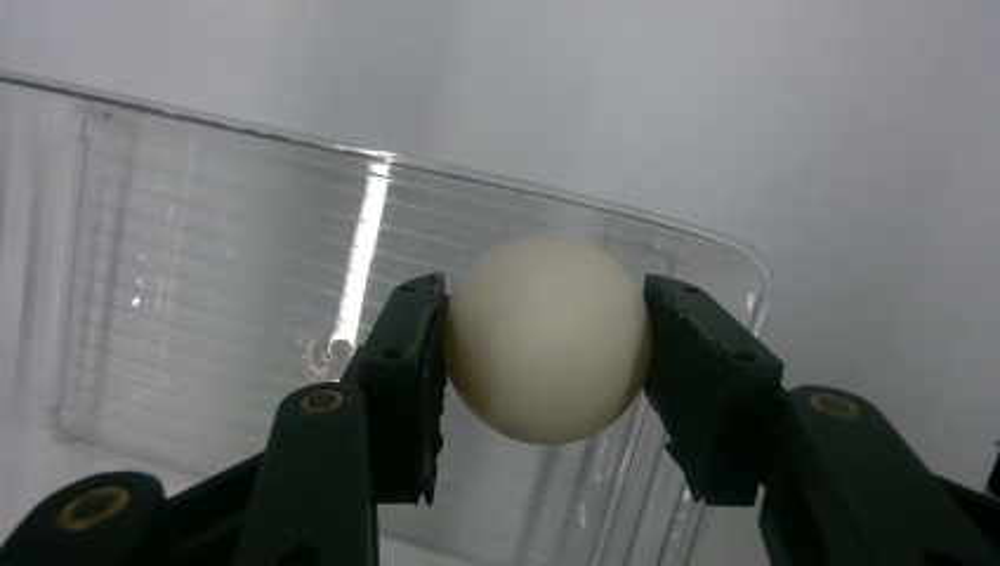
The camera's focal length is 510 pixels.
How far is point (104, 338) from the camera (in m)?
0.234
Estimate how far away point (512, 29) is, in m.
0.193
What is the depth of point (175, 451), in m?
0.238
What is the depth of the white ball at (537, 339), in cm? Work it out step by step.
Physical size ~ 3.4 cm
Edge pixels: (446, 339), (652, 339)
Apparent size = 652 - 446 = 206 px
Depth = focal length * physical size / apparent size = 510 * 3.4 / 206 = 8.4 cm
